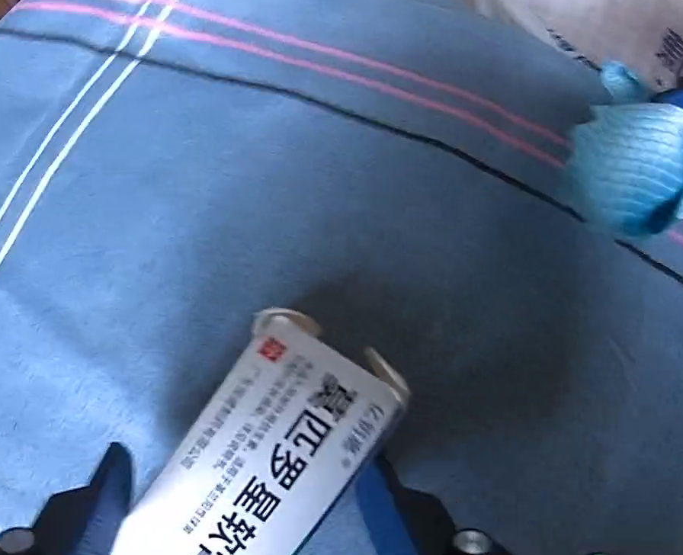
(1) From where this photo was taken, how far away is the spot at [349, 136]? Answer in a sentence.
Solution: Along the camera's viewing axis, the spot at [349, 136] is 16.5 centimetres out.
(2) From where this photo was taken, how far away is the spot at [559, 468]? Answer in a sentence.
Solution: Along the camera's viewing axis, the spot at [559, 468] is 12.4 centimetres out.
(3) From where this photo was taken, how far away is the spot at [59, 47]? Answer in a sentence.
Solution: Along the camera's viewing axis, the spot at [59, 47] is 18.1 centimetres out.
